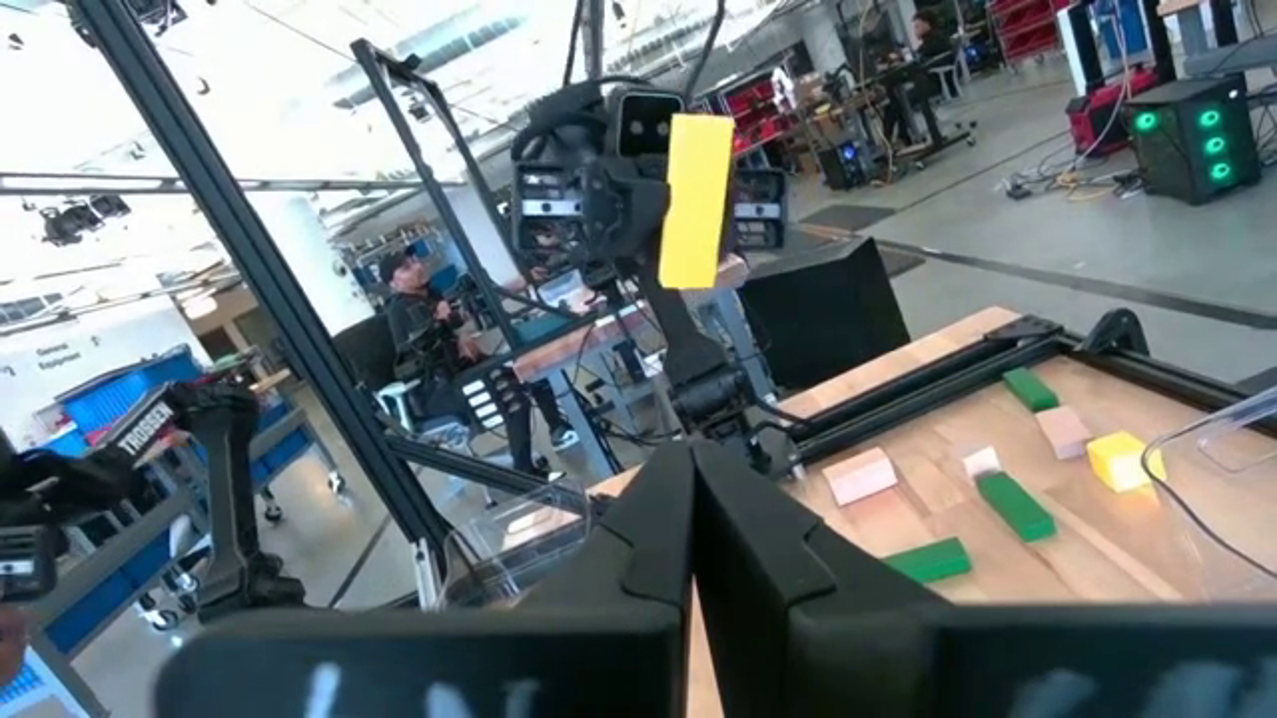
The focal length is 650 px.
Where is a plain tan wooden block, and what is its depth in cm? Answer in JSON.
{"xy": [862, 475], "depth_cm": 63.7}
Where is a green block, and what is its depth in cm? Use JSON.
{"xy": [1026, 517], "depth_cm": 48.9}
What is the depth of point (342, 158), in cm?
456.8
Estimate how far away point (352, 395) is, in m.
0.686
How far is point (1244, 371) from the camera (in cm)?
176.0
